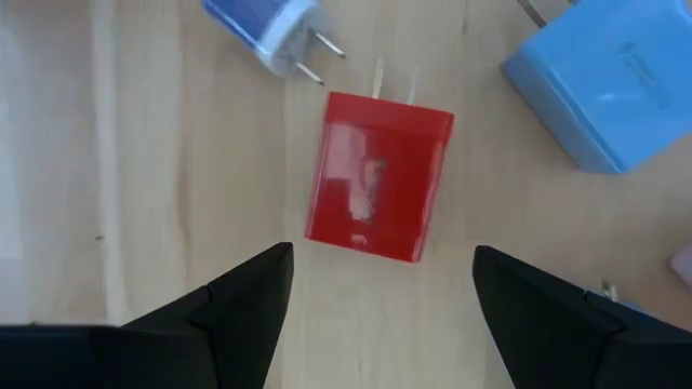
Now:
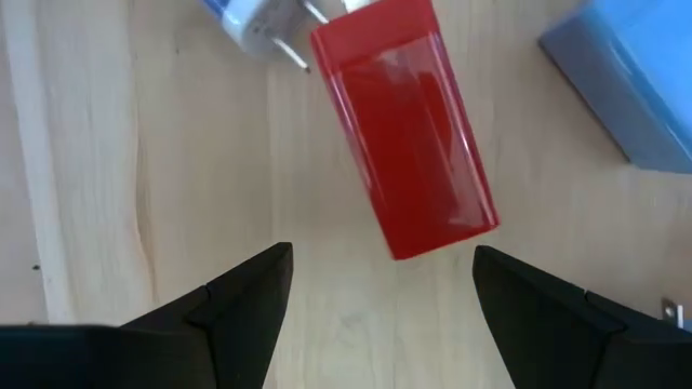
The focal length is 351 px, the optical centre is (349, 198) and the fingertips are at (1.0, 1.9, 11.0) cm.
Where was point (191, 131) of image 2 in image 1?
[224, 131]
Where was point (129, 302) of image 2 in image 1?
[168, 269]
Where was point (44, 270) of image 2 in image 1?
[104, 241]
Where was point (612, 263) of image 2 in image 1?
[562, 249]
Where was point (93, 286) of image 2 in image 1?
[141, 255]
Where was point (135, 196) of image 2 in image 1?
[178, 183]
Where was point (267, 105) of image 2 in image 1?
[286, 110]
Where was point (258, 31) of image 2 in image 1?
[283, 58]
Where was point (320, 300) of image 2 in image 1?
[321, 282]
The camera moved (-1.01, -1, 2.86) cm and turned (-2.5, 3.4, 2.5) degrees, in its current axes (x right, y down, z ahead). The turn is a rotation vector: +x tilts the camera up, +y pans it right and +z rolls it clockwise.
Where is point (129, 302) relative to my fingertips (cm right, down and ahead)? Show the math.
Match in image 1: (168, 269)
Lens distortion: small
Corrected for the turn = (168, 269) rotated by (2.5, -3.4, -2.5) degrees = (146, 264)
Disparity in y = 264 - 302 = -38 px
Pixels from centre = 264 - 198 = 66 px
Depth = (focal length × move down - pixels from centre × move ahead) / disparity = (351 × (-1) - 66 × 2.86) / (-38) = (-351 - 188.76) / (-38) = -539.76 / (-38) = 14.2 cm
Right of the camera = (x - centre x) × depth / focal length = (129 - 349) × 14.2 / 351 = -8.9 cm
Down from the camera = (y - centre y) × depth / focal length = (302 - 198) × 14.2 / 351 = 4.2 cm
From the fingertips = (right, down, depth) - fingertips = (-8.9, 4.2, 14.2) - (1.0, 1.9, 11.0) = (-9.9, 2.3, 3.2) cm
Between the fingers? no
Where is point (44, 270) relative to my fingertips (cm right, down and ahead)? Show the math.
Match in image 1: (104, 241)
Lens distortion: small
Corrected for the turn = (104, 241) rotated by (2.5, -3.4, -2.5) degrees = (75, 239)
Disparity in x = 75 - 44 = 31 px
Pixels from centre = 75 - 349 = -274 px
Depth = (focal length × move right - pixels from centre × move ahead) / disparity = (351 × (-1.01) - (-274) × 2.86) / 31 = (-354.51 - (-783.64)) / 31 = 429.13 / 31 = 13.8 cm
Right of the camera = (x - centre x) × depth / focal length = (44 - 349) × 13.8 / 351 = -12.0 cm
Down from the camera = (y - centre y) × depth / focal length = (270 - 198) × 13.8 / 351 = 2.8 cm
From the fingertips = (right, down, depth) - fingertips = (-12.0, 2.8, 13.8) - (1.0, 1.9, 11.0) = (-13.0, 0.9, 2.8) cm
Between the fingers? no
